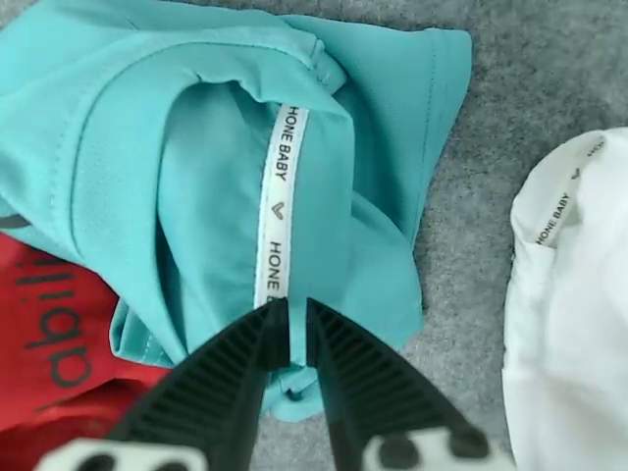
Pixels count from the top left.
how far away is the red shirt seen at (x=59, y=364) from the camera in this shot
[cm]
I'd say 14.8 cm.
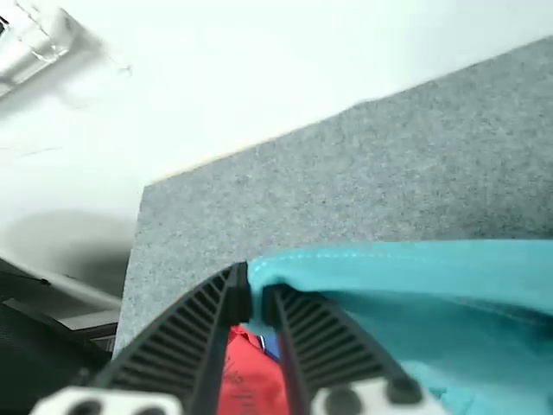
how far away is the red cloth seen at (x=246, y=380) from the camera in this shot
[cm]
I'd say 34.8 cm.
